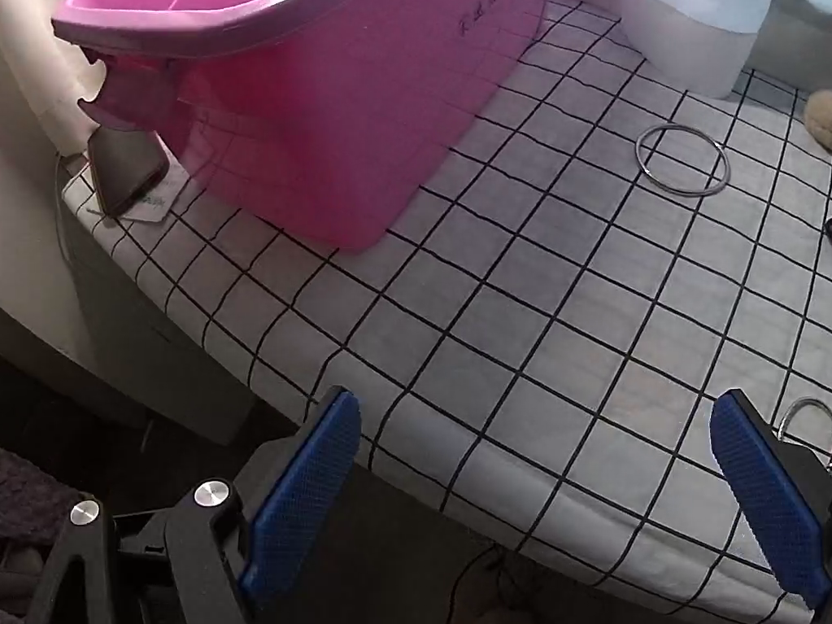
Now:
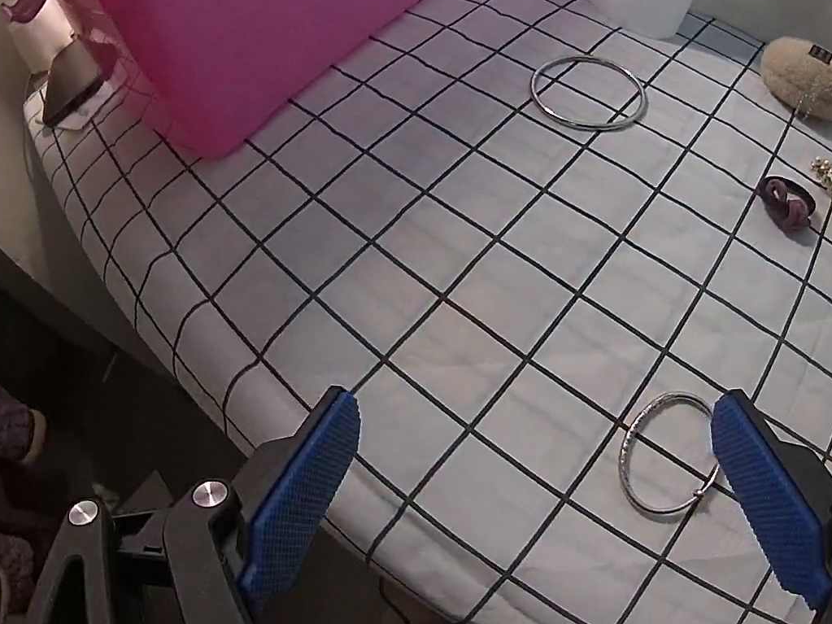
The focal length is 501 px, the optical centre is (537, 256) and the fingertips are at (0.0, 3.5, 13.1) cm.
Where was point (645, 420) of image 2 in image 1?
[787, 422]
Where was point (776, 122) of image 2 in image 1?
[823, 166]
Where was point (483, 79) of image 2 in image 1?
[594, 154]
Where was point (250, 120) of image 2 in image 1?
[391, 211]
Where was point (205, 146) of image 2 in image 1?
[352, 240]
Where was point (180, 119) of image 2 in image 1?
[326, 217]
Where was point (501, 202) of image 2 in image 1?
[648, 269]
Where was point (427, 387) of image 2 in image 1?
[636, 429]
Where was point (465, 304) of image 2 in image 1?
[646, 359]
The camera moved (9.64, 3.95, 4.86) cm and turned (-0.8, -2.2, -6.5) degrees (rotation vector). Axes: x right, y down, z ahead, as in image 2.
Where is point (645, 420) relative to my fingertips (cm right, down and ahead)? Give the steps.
Match in image 1: (787, 422)
Lens distortion: too large to triangulate
Depth ≈ 19.8 cm
Right of the camera ≈ 4.5 cm
Down from the camera ≈ 6.8 cm
From the fingertips = (right, down, depth) - fingertips = (4.5, 6.8, 19.8) - (0.0, 3.5, 13.1) = (4.5, 3.3, 6.7) cm
Between the fingers? no
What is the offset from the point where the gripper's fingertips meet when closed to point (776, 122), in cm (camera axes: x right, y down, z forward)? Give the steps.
Match in image 1: (823, 166)
Lens distortion: too large to triangulate
Depth ≈ 30.1 cm
Right of the camera ≈ 16.1 cm
Down from the camera ≈ -9.0 cm
From the fingertips = (right, down, depth) - fingertips = (16.1, -9.0, 30.1) - (0.0, 3.5, 13.1) = (16.1, -12.5, 17.0) cm
Between the fingers? no
